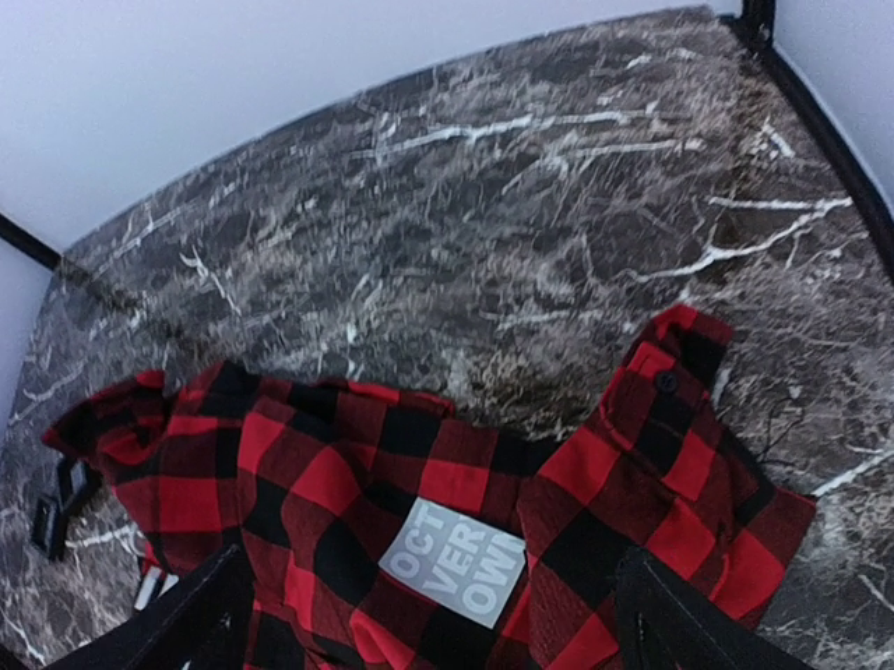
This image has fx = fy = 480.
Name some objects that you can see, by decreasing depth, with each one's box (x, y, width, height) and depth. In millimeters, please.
black plastic buckle: [31, 494, 37, 67], 418 mm
black plastic buckle: [56, 458, 45, 60], 417 mm
red black plaid shirt: [45, 306, 769, 363], 248 mm

